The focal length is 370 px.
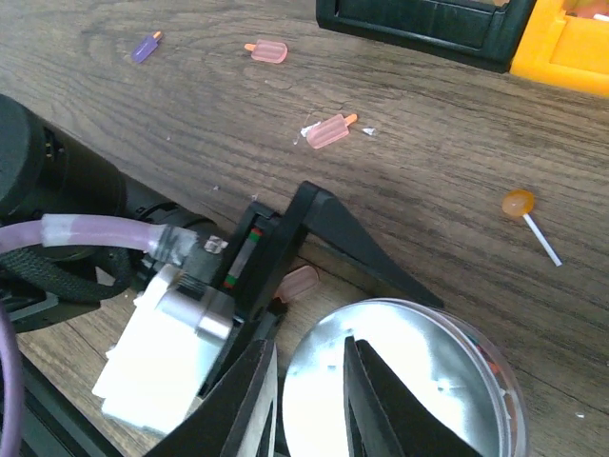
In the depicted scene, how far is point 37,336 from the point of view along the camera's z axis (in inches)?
12.09

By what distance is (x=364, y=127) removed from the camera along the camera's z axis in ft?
0.794

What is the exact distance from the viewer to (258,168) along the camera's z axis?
0.265 meters

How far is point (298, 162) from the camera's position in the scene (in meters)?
0.254

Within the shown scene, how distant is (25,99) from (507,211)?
46.6 cm

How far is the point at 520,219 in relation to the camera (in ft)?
0.648

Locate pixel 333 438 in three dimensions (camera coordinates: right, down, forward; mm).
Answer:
(12, 81, 142)

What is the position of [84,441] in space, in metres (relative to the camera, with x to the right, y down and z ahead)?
(-0.159, 0.154, 0.267)

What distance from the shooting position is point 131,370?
0.106m

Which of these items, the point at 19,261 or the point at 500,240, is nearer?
the point at 19,261

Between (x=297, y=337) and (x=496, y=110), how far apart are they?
0.178 m

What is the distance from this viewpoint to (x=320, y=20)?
0.235 metres

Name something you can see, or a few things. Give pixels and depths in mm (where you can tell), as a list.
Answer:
- clear jar (500, 376)
- lid (419, 381): 131 mm
- orange lollipop (519, 203): 189 mm

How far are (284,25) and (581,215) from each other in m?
0.238

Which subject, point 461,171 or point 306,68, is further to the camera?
point 306,68

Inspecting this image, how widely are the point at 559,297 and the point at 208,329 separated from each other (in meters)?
0.173

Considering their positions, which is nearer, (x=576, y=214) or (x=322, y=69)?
(x=576, y=214)

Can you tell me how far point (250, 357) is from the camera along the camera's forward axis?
3.17 inches
